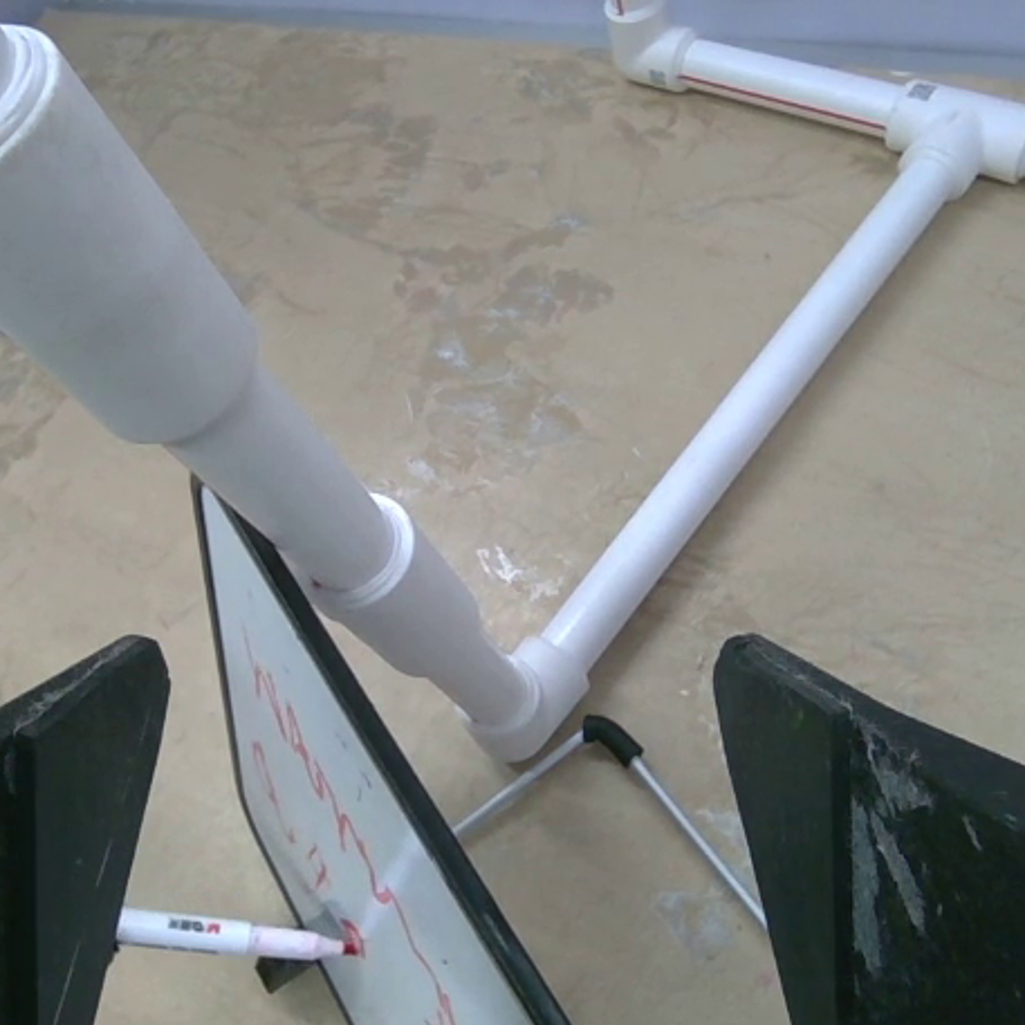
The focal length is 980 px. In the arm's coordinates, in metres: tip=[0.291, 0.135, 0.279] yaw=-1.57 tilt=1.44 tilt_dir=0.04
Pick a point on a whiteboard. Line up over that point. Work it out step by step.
Whiteboard: pixel (442, 996)
Spot straight below the gripper: (651, 1020)
Offset right in the image ≈ -0.029 m
Offset up in the image ≈ -0.020 m (as if seen from straight overhead; perspective puts the point's pixel above the landing spot)
Image right, in the arm's axes = (cos(yaw), sin(yaw)) = (cos(-1.57), sin(-1.57)) = (0.001, -1.000)
Image up, in the arm's axes = (-sin(yaw), cos(yaw)) = (1.000, 0.001)
Move = offset right * image right + offset up * image up = -0.029 * (0.001, -1.000) + (-0.020) * (1.000, 0.001) = (-0.020, 0.029) m
New position = tip + move = (0.291, 0.135) + (-0.020, 0.029) = (0.271, 0.164) m
Length of the move = sqrt((-0.020)^2 + 0.029^2) = 0.035 m
Lined up before the move (within 0.02 m)? 0.035 >= 0.02, so no
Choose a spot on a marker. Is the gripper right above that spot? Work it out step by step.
Marker: pixel (198, 931)
Spot straight below the gripper: (651, 1020)
Offset right in the image ≈ -0.116 m
Offset up in the image ≈ 0.010 m
Image right, in the arm's axes = (cos(yaw), sin(yaw)) = (cos(-1.57), sin(-1.57)) = (0.001, -1.000)
Image up, in the arm's axes = (-sin(yaw), cos(yaw)) = (1.000, 0.001)
Move = offset right * image right + offset up * image up = -0.116 * (0.001, -1.000) + 0.010 * (1.000, 0.001) = (0.010, 0.116) m
New position = tip + move = (0.291, 0.135) + (0.010, 0.116) = (0.301, 0.251) m
Length of the move = sqrt(0.010^2 + 0.116^2) = 0.116 m
Lined up (within 0.02 m)? 0.116 >= 0.02, so no
